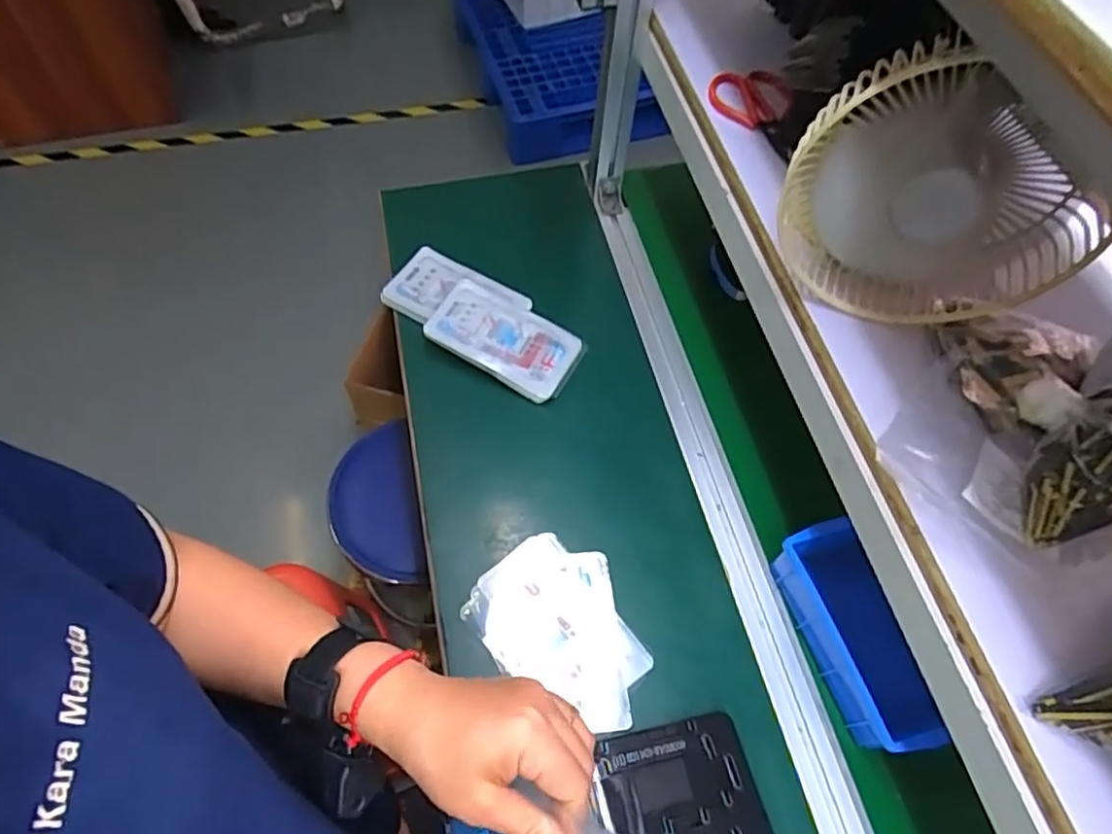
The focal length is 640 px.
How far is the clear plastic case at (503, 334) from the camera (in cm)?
75.3
